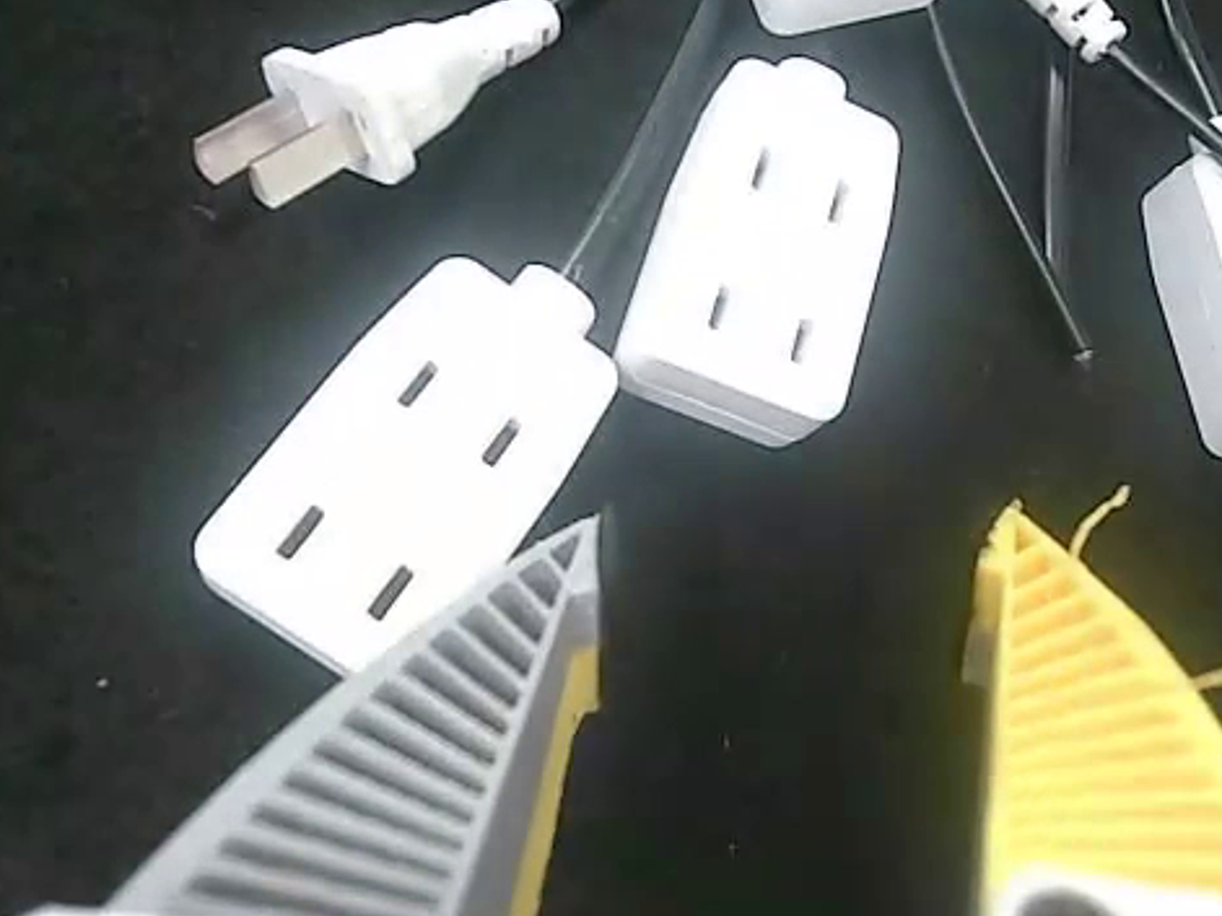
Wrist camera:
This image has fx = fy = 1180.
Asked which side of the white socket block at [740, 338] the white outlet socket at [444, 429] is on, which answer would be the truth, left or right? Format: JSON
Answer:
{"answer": "left"}
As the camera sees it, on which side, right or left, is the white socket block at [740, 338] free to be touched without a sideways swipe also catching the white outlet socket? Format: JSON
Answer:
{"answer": "right"}
